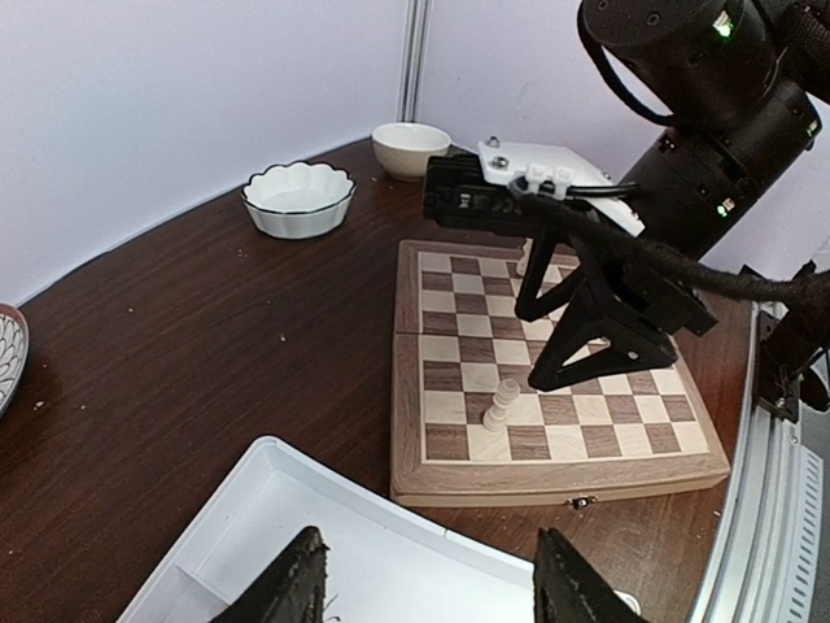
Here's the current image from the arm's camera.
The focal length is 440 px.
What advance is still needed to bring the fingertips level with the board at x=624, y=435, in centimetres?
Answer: Roughly 19.3 cm ahead of the tips.
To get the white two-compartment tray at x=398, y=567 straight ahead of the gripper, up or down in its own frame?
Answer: Move the gripper down.
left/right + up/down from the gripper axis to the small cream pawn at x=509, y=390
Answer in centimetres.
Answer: Move the gripper 5.6 cm right and 8.3 cm down.
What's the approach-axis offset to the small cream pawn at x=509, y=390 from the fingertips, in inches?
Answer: 7.8 in forward.
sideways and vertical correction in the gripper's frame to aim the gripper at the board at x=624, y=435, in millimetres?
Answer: Aligning the claw with the board at x=624, y=435 in the gripper frame takes 155 mm right and 126 mm down.
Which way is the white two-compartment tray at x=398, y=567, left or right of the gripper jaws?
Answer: Left!
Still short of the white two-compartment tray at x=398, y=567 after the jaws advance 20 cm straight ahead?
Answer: No
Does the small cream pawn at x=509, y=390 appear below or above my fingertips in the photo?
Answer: The small cream pawn at x=509, y=390 appears above the fingertips in the photo.
